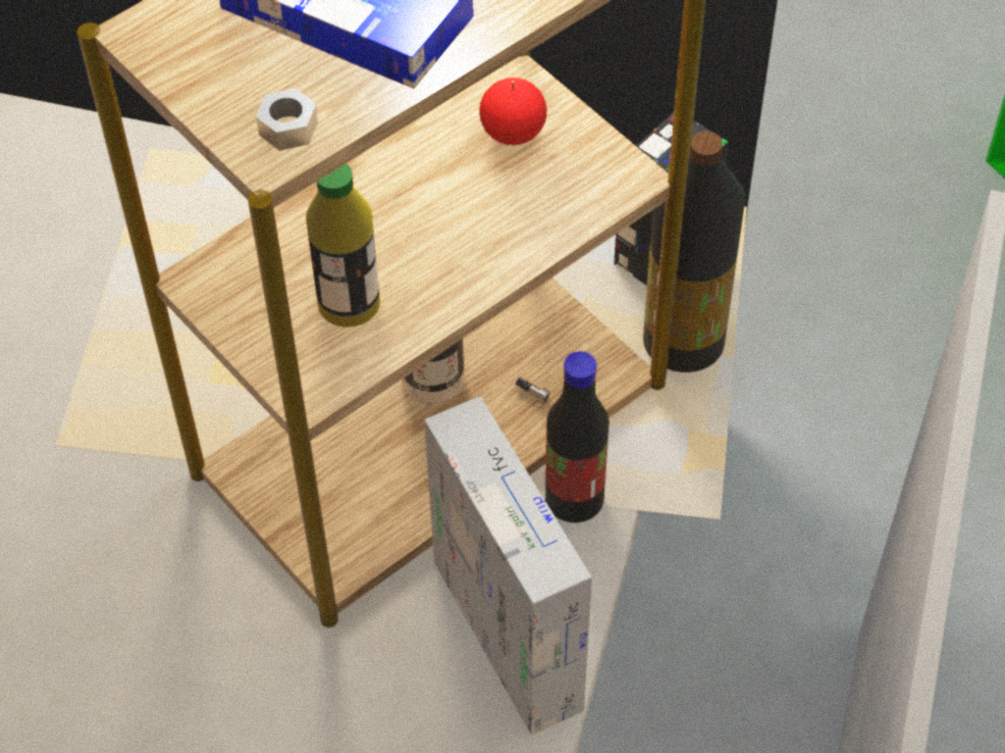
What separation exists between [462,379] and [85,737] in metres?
0.521

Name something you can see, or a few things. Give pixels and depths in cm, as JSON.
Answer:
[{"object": "nut", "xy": [283, 109], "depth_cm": 143.8}, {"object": "bottle", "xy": [343, 251], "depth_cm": 162.9}]

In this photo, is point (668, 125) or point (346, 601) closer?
point (346, 601)

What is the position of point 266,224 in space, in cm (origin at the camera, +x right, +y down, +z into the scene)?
(-16.9, -10.9, 141.1)

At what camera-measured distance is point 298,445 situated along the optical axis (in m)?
1.645

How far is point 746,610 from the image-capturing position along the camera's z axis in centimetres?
283.8

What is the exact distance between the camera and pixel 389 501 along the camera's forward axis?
6.459ft

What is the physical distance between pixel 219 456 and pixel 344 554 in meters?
0.176

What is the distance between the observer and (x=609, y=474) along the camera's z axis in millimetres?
2007

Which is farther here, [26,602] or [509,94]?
[26,602]

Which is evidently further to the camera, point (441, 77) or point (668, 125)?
point (668, 125)

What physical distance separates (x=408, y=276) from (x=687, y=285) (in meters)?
0.341

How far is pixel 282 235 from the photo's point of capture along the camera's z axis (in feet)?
5.822

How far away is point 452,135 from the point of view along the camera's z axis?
1843mm

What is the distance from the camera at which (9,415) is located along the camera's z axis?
6.742 feet

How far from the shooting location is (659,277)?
1.923 m

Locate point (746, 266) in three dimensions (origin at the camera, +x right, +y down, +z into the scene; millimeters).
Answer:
(397, -180, 3205)

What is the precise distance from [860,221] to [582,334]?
1294 millimetres
